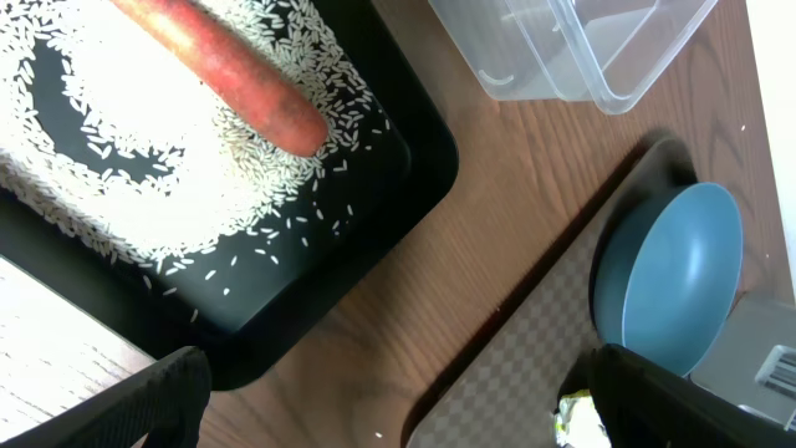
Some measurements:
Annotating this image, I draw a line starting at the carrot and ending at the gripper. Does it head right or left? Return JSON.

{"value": "right"}

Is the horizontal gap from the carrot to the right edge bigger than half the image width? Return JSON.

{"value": "yes"}

